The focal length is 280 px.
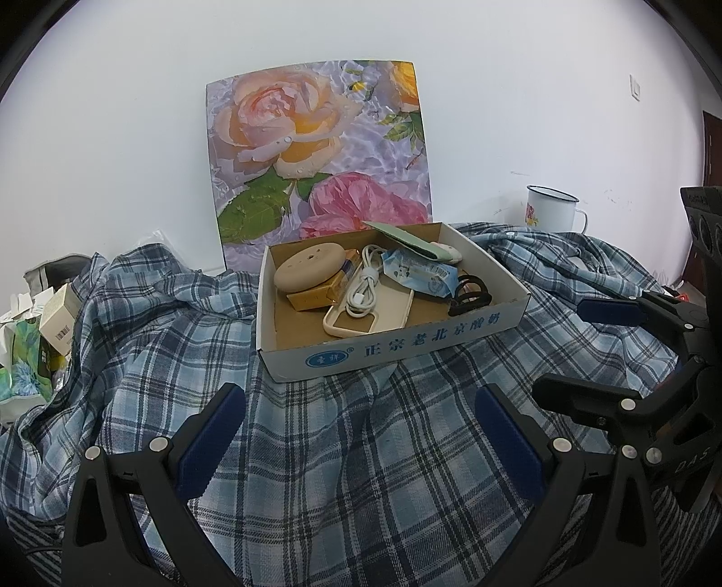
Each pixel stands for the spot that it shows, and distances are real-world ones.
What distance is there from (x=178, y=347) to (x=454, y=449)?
9.97 inches

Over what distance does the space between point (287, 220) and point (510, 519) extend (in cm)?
37.9

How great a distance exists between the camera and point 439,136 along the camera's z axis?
389 millimetres

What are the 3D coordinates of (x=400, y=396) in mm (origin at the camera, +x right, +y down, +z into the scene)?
(30, 67, 193)

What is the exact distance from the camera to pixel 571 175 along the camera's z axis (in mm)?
479

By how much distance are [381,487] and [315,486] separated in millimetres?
39

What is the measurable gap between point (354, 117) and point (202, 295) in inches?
11.52

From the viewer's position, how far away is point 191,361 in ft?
0.736

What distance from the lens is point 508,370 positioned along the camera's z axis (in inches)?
8.03

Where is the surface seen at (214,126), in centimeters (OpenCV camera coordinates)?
(-19.3, -23.7, 27.7)

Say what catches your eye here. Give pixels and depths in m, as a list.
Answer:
- cream phone case (361, 321): 0.266 m
- blue tissue pack (420, 273): 0.277 m
- floral board (316, 154): 0.319 m
- blue plaid shirt (343, 452): 0.151 m
- white cardboard box (397, 350): 0.215 m
- white enamel mug (548, 210): 0.374 m

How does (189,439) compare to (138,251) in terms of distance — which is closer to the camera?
(189,439)

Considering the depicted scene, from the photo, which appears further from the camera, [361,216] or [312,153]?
[361,216]

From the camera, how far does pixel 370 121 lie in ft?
1.031

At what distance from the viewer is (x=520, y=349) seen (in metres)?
0.222

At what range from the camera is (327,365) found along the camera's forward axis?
20.7 centimetres

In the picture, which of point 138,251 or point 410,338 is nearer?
point 410,338

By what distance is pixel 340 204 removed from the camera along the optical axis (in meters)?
0.349
